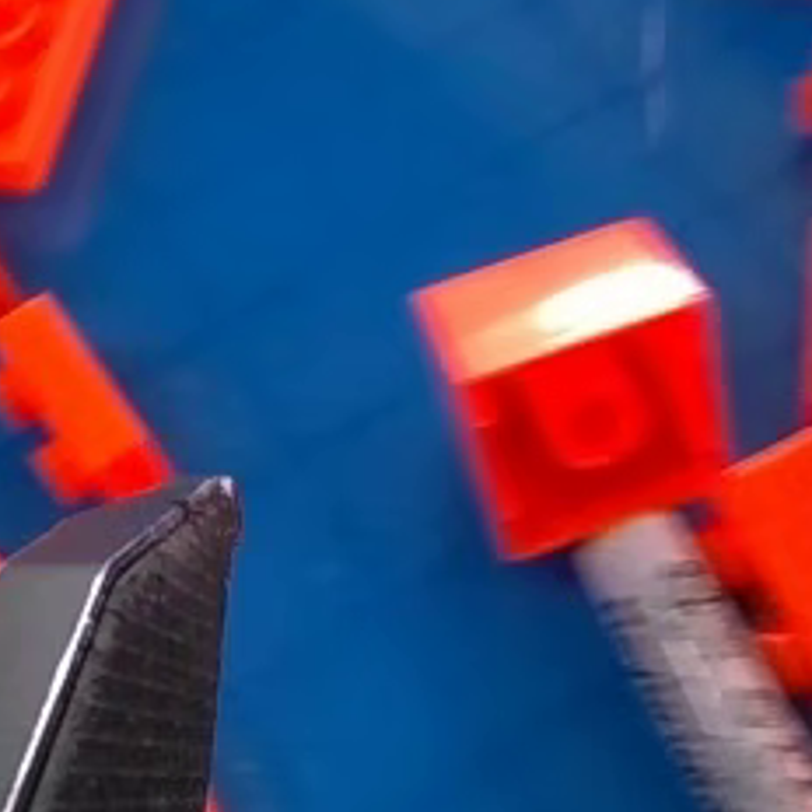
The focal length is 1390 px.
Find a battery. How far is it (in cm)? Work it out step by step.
Position in the image: (764, 789)
Edge pixels: (658, 721), (765, 662)
Span in the image = √((765 − 658)² + (721 − 662)²) = 122 px
True span ≈ 1.4 cm
Distance = focal length × true span / span in the image = 1390 × 1.4 / 122 = 16.0 cm
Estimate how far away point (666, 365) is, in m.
0.165
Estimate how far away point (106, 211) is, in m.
0.209
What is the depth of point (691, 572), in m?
0.164
